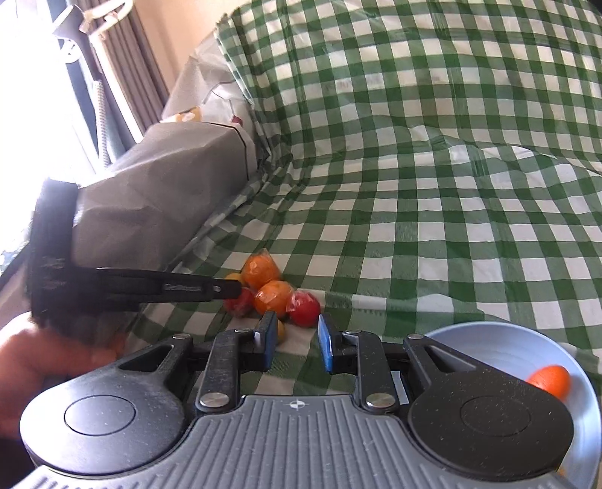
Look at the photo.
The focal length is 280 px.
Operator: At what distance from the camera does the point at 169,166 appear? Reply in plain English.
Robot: In this image, the depth of the point at 169,166 is roughly 13.9in.
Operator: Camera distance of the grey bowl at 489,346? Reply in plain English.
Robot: The photo places the grey bowl at 489,346 at a depth of 6.8in.
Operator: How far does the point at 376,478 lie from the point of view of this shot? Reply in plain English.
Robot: The depth of the point at 376,478 is 1.3in.
